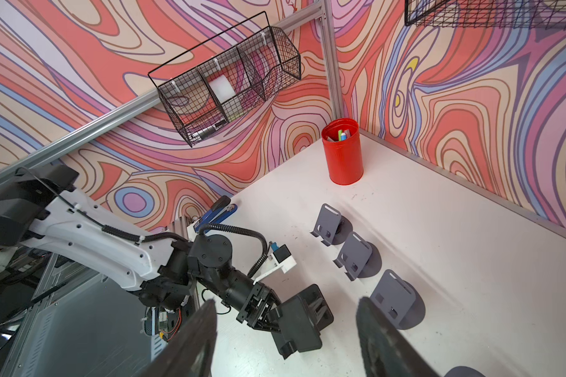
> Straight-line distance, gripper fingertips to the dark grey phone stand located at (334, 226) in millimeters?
436
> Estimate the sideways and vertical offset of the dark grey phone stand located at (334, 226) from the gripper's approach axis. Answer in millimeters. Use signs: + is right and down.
[106, 219]
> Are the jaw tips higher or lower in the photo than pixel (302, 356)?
higher
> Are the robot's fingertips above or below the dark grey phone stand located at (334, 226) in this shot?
below
